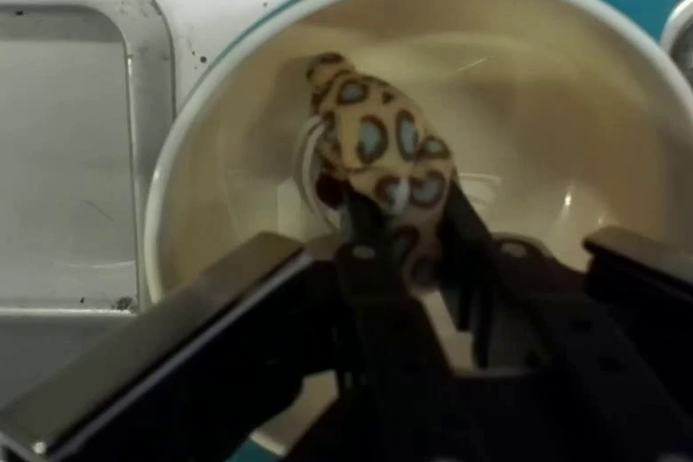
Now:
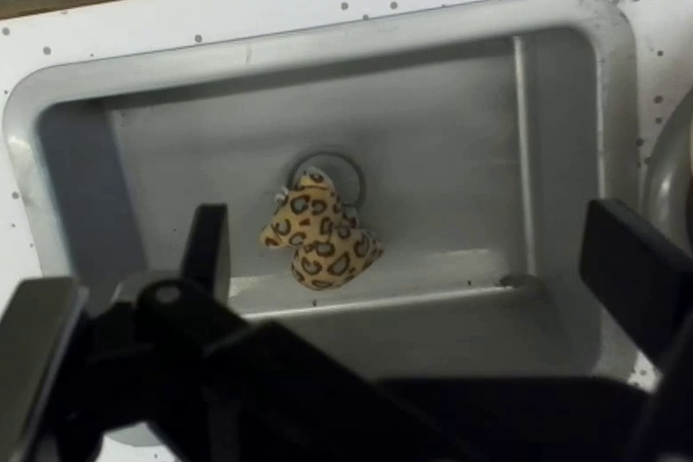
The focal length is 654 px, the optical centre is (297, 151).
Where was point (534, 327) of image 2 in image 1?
hidden
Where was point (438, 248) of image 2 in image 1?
[48, 256]
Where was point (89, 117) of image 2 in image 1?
out of view
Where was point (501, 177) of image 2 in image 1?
[119, 184]
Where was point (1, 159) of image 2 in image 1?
out of view
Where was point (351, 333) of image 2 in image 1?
out of view
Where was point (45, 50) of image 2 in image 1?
out of view
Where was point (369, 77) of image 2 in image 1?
out of view
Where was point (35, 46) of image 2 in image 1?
out of view
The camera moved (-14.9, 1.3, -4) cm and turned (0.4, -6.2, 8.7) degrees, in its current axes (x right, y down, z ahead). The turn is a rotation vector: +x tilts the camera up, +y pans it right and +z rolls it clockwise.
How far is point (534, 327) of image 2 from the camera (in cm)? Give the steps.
Match in image 1: hidden, so can't triangulate
Depth ~ 31.8 cm
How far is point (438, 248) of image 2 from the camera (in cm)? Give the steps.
Match in image 1: (48, 256)
Lens distortion: small
With the camera's turn undone = (48, 256) rotated by (-0.4, 6.2, -8.7) degrees = (144, 287)
Parallax in x = 144 - 438 = -294 px
Pixels from centre = 144 - 297 = -153 px
Depth = (focal length * move right - pixels from centre * move ahead) / parallax = (654 * (-14.9) - (-153) * (-4)) / (-294) = (-9744.6 - 612) / (-294) = -10356.6 / (-294) = 35.2 cm
